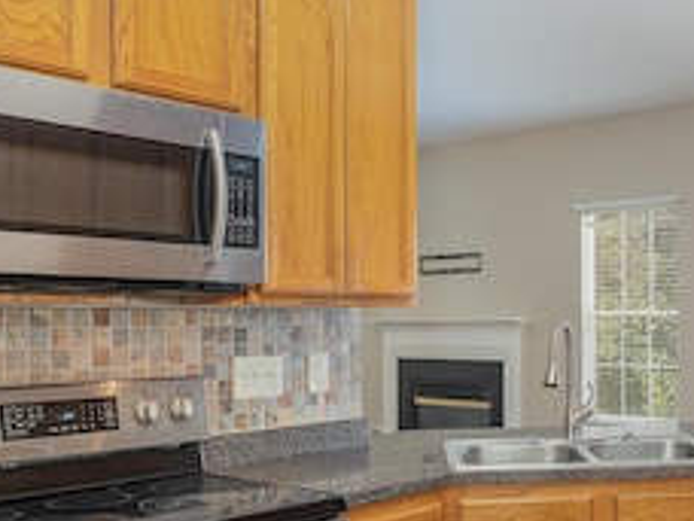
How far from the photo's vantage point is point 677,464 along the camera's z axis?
2430mm

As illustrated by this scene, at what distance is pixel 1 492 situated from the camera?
7.22 ft

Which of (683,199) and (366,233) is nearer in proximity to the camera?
(366,233)

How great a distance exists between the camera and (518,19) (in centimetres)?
442

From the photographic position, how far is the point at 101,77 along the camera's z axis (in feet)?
7.36

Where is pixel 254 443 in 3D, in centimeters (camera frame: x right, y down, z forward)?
(-24, 51, 276)

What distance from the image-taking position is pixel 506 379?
668 cm

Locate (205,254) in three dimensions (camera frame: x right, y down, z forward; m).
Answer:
(-0.30, -0.01, 2.29)

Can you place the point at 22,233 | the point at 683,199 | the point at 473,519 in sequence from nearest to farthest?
the point at 22,233, the point at 473,519, the point at 683,199

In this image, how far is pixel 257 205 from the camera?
242 centimetres

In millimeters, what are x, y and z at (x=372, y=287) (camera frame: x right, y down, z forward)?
(85, 80, 2746)

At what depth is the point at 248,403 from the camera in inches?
110

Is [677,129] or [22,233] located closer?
[22,233]

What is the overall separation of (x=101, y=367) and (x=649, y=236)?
173 inches

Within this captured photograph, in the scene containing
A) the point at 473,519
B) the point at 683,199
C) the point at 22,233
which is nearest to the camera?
the point at 22,233

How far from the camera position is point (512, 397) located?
262 inches

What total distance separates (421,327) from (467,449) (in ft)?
14.3

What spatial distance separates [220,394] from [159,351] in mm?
209

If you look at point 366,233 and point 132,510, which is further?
point 366,233

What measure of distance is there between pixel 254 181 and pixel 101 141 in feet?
1.21

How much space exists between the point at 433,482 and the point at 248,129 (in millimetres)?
969

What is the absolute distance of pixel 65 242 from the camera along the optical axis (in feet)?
6.91

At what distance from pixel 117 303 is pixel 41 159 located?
1.54 ft
